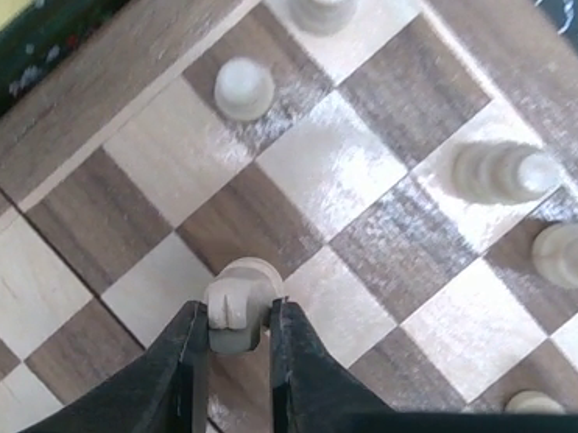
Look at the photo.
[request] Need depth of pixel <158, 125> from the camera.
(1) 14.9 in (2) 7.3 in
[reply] 2
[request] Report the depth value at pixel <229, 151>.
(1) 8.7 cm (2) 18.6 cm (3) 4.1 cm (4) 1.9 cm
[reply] 2
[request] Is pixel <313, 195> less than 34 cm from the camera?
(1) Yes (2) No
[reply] 1
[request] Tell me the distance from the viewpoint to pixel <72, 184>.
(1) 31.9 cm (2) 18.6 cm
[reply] 2
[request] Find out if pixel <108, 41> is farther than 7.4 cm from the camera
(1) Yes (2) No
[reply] 1
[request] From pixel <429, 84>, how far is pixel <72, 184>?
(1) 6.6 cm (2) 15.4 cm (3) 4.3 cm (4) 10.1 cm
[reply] 4
